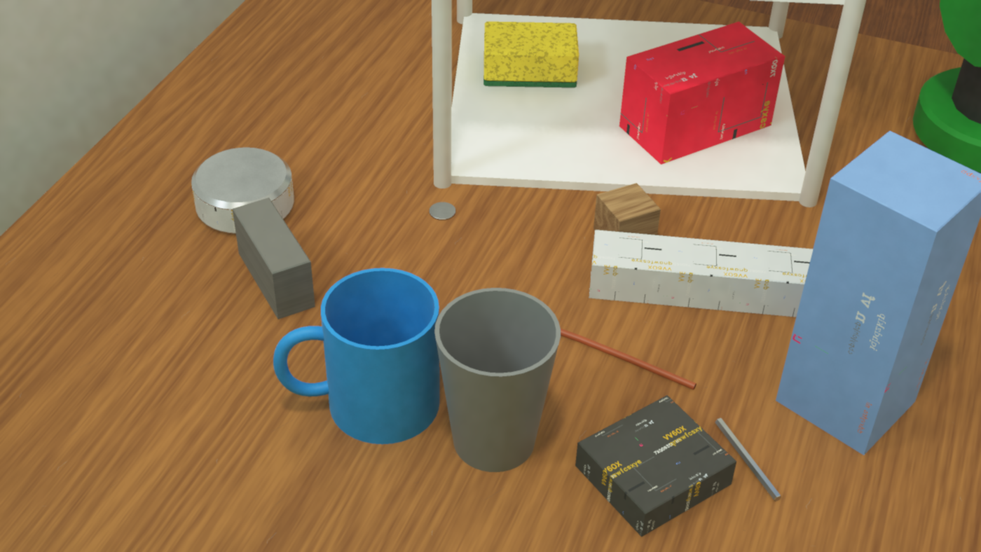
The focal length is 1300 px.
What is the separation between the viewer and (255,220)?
41.34 inches

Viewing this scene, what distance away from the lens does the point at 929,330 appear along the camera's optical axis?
911 mm

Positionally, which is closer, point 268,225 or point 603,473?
point 603,473

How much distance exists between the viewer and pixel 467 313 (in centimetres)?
90.7

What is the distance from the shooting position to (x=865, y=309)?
87.6cm

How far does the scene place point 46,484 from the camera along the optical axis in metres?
0.912

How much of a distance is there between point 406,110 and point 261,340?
32.9 cm

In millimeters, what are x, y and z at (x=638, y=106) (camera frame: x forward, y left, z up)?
(1184, -135, 154)

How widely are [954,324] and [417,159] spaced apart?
1.599ft

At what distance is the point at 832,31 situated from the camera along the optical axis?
1378 mm

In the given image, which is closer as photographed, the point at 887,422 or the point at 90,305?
the point at 887,422

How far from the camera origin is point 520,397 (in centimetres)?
86.6

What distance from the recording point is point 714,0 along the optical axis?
112.54 inches

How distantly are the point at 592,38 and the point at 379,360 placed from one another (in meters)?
0.575

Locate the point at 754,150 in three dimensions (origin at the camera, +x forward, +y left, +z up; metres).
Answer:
(1.204, -0.243, 0.116)

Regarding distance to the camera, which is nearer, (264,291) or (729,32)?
(264,291)

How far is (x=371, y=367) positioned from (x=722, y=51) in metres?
0.491

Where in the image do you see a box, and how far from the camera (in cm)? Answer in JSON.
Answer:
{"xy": [700, 91], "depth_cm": 114.9}
